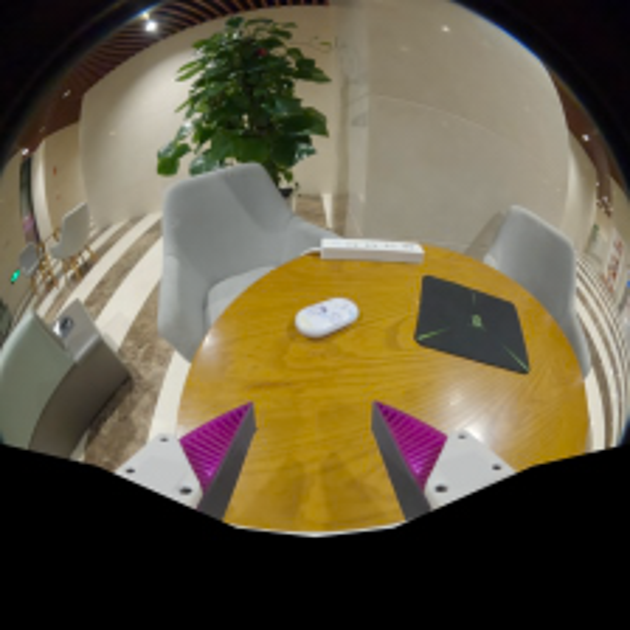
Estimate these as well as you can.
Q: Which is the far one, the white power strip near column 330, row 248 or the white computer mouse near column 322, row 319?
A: white power strip
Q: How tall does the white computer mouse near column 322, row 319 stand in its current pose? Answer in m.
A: 0.024
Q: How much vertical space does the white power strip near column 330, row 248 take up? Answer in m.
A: 0.032
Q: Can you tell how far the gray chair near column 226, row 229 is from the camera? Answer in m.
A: 0.945
